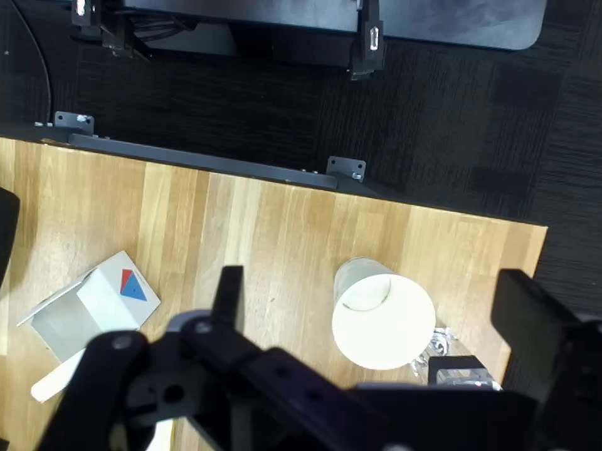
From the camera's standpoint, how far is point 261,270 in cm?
49.3

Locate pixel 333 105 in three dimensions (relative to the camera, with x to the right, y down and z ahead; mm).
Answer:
(82, -301, 1156)

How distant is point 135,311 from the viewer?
430 millimetres

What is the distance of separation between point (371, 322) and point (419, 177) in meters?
0.789

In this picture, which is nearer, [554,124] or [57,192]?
[57,192]

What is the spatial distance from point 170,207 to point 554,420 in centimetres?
44.3

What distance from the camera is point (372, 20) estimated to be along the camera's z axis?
0.438 metres

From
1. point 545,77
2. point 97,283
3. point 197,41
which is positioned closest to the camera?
point 97,283

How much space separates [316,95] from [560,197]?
2.227ft

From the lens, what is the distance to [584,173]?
3.909 ft

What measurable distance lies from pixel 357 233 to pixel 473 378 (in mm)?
175

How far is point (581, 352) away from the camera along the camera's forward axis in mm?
101

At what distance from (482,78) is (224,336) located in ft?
3.925

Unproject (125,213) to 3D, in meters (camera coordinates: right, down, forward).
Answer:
(-0.185, -0.012, 0.480)

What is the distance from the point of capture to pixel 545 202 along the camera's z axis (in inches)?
47.49

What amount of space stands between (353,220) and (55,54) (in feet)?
3.357

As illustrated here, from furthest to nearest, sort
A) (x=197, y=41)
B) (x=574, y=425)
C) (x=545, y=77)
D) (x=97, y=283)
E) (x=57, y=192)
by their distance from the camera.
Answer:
1. (x=545, y=77)
2. (x=197, y=41)
3. (x=57, y=192)
4. (x=97, y=283)
5. (x=574, y=425)

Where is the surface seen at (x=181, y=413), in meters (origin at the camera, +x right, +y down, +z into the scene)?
(-0.030, 0.047, 0.114)

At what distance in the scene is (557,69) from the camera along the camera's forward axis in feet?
3.736

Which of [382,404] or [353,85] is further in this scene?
[353,85]

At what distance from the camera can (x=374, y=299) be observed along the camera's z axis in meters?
0.494

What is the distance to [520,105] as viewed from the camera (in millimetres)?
1156

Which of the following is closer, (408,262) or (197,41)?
(408,262)
